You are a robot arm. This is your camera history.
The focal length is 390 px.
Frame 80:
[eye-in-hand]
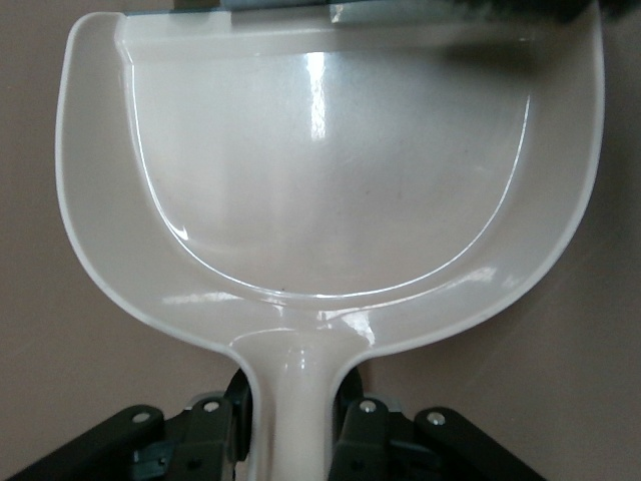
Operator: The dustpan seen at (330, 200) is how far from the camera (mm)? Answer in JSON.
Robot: {"answer_mm": 198}
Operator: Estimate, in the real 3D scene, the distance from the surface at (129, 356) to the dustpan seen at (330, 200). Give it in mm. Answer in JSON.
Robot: {"answer_mm": 139}
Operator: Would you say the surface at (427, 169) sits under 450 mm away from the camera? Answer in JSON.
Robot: {"answer": true}
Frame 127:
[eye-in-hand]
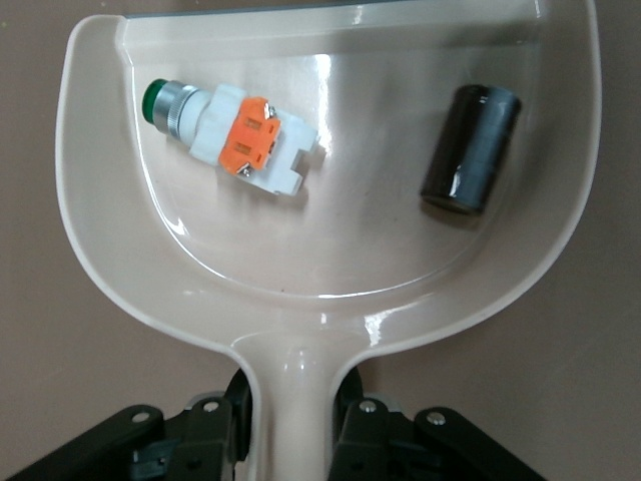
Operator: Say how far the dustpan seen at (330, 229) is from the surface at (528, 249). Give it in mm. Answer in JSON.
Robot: {"answer_mm": 91}
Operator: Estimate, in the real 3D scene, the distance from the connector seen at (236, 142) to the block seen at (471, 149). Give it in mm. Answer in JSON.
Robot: {"answer_mm": 108}
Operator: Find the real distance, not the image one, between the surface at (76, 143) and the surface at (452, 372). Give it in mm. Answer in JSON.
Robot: {"answer_mm": 210}
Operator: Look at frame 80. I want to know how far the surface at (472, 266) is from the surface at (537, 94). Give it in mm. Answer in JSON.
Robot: {"answer_mm": 91}
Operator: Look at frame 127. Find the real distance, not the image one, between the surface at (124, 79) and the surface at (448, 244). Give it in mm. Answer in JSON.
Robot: {"answer_mm": 192}
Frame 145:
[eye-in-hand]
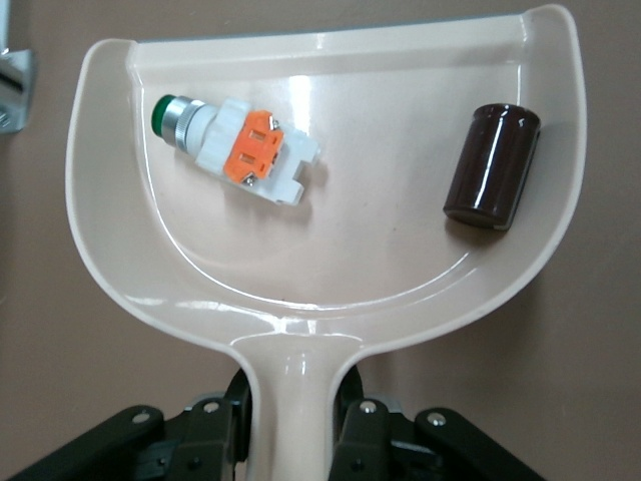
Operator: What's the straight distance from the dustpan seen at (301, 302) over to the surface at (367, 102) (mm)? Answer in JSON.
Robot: {"answer_mm": 115}
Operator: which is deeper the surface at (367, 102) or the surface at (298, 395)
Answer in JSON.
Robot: {"answer": "surface at (367, 102)"}
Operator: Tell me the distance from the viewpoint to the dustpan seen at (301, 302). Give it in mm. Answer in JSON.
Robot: {"answer_mm": 201}
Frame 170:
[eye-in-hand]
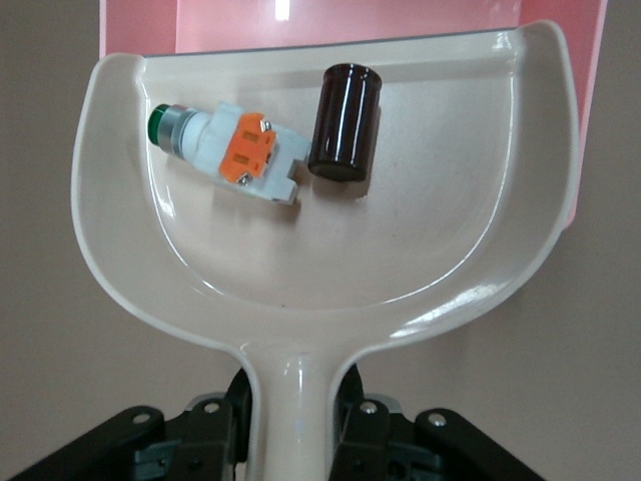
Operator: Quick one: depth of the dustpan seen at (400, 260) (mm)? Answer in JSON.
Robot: {"answer_mm": 194}
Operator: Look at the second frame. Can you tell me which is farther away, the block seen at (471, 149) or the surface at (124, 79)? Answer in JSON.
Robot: {"answer": "surface at (124, 79)"}
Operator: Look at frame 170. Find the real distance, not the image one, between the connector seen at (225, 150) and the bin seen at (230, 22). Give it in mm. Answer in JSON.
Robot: {"answer_mm": 211}
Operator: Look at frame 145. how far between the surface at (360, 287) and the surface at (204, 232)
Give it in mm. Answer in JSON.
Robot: {"answer_mm": 90}
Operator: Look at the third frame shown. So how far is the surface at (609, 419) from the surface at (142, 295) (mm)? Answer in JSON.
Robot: {"answer_mm": 285}
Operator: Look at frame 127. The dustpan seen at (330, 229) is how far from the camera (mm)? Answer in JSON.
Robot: {"answer_mm": 200}
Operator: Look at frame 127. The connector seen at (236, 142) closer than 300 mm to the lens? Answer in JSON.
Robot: {"answer": true}
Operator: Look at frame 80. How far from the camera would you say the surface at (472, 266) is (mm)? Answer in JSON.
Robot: {"answer_mm": 179}
